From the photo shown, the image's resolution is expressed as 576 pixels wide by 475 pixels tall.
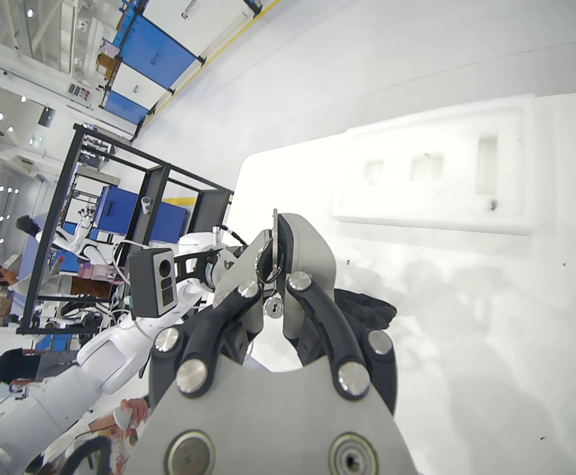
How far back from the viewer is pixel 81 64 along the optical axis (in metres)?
3.705

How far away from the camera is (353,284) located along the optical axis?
1.409ft

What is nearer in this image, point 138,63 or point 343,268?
point 343,268

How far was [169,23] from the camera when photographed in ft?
8.942

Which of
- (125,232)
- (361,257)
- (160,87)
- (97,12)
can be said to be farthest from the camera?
(160,87)

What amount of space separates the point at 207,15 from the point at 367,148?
3613mm

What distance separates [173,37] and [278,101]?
264.3 cm

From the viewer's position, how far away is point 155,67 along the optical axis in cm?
345.6

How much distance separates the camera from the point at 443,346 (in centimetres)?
31.1

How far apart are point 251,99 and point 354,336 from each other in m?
2.402

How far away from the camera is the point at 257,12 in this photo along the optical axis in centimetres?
236.7

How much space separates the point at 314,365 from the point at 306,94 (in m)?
1.826

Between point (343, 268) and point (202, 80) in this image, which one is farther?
point (202, 80)

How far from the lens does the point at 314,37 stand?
164.4 cm

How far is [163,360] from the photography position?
63 mm

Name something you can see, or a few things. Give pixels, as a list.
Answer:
- key [274,219]

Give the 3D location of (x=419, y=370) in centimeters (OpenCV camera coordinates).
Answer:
(21.6, 22.1, 32.3)

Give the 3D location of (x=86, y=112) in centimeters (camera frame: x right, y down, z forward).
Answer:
(-437.1, -264.0, 442.4)
